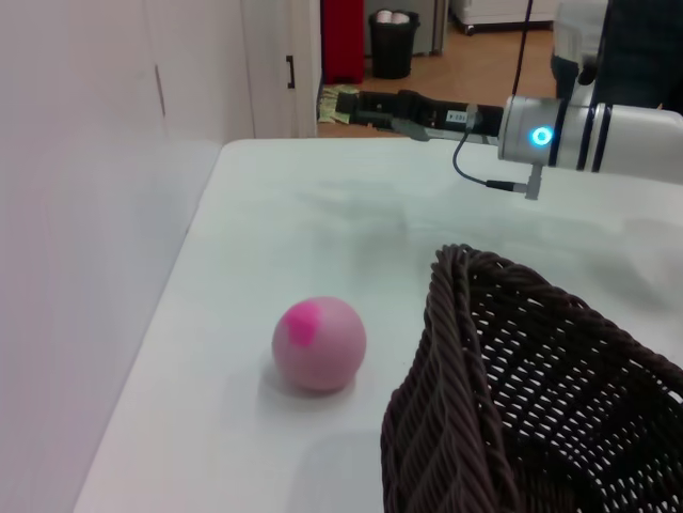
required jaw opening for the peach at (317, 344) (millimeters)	63
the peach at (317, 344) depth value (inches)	16
